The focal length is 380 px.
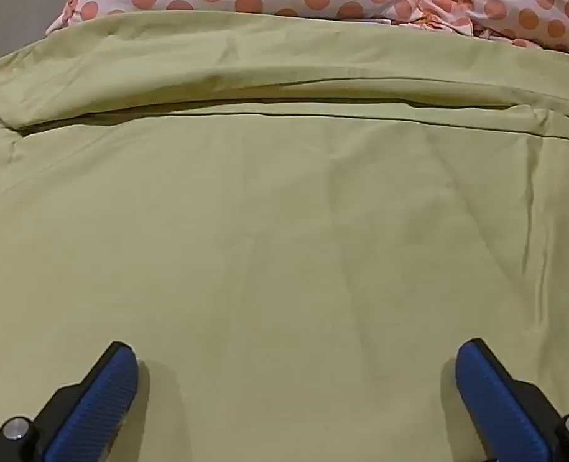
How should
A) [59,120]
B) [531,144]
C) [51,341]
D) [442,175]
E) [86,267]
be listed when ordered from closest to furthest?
1. [51,341]
2. [86,267]
3. [442,175]
4. [531,144]
5. [59,120]

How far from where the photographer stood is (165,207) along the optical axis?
6.38 inches

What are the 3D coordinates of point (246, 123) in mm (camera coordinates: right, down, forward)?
(-22, -61, 210)

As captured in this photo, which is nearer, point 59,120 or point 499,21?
point 59,120

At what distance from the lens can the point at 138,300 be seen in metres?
0.128

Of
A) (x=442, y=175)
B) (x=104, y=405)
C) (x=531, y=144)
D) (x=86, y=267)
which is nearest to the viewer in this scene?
(x=104, y=405)

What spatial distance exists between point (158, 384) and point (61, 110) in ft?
0.656

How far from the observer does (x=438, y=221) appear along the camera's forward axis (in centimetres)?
14.9

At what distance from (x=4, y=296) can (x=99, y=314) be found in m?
0.052

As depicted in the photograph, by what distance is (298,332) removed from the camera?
118 millimetres

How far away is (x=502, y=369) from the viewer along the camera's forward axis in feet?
0.277

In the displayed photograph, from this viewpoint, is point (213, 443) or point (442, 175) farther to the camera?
point (442, 175)

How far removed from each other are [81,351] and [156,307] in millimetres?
32

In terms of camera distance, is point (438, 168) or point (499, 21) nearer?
point (438, 168)

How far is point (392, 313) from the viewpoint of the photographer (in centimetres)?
12.1

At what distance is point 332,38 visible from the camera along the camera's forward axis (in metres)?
0.302

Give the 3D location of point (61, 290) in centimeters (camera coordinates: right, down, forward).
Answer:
(-8.8, 2.2, 13.1)

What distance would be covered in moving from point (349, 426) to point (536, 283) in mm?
92

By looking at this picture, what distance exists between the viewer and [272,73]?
222 millimetres

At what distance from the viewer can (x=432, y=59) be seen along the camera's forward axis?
283 millimetres

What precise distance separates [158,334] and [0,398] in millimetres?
67

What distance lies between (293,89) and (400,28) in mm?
189

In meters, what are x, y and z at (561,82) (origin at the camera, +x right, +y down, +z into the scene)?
(0.260, -0.144, 0.271)
